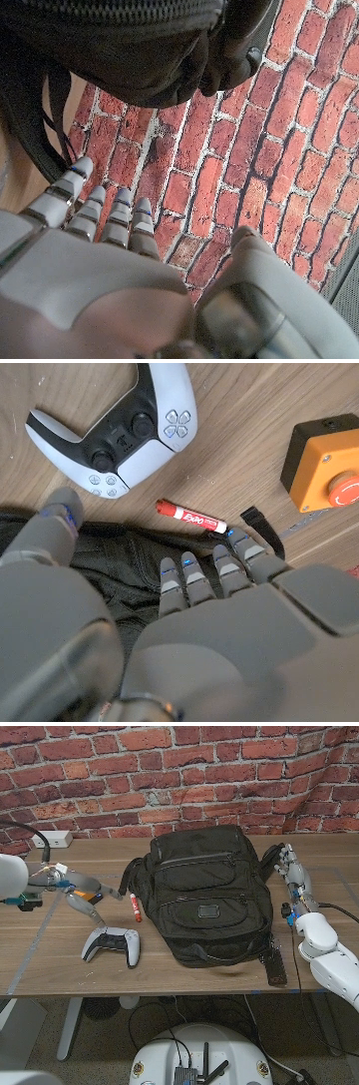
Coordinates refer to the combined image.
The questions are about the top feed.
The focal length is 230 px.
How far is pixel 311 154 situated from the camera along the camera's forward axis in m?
0.667

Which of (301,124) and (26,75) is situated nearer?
(26,75)

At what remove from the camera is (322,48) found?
638 mm

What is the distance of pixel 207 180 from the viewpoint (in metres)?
0.575

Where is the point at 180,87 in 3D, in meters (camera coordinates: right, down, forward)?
(-0.001, -0.072, 0.200)

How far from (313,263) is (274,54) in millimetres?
535

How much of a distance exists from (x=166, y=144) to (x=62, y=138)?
291 mm

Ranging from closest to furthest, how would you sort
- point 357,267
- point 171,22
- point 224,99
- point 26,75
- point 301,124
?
point 171,22, point 26,75, point 224,99, point 301,124, point 357,267

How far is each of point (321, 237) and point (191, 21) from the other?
76.6cm

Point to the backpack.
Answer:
[119, 36]

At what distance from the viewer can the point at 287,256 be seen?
2.228ft

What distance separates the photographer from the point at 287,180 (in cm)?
65.6

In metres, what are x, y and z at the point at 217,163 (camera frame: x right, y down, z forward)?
(0.090, -0.036, 0.587)

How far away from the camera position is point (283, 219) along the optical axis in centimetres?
66.3

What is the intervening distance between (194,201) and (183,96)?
36.1 cm

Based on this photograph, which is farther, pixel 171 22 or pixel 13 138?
pixel 13 138

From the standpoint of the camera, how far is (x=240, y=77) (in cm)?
22.4

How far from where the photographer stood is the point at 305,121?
65.1 centimetres
